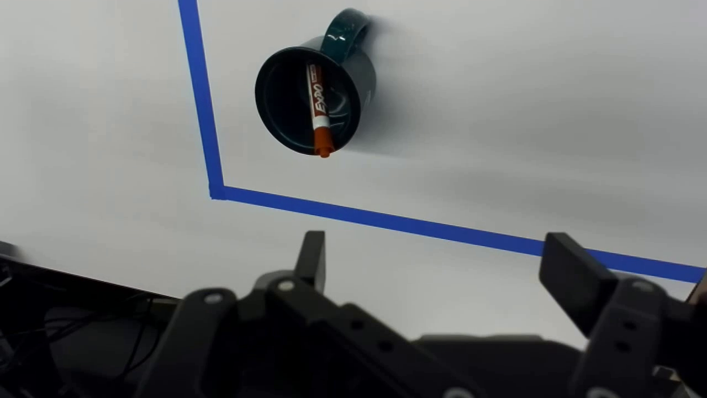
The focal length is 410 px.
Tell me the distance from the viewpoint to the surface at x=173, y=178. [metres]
I'd estimate 0.585 m.
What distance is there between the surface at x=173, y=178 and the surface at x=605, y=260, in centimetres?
Somewhere around 58.0 cm.
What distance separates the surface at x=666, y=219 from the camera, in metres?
Roughly 0.443 m from the viewpoint.
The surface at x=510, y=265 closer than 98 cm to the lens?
Yes.
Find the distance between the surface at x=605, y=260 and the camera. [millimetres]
About 485 mm from the camera.
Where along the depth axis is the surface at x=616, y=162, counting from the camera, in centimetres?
42.4 cm.
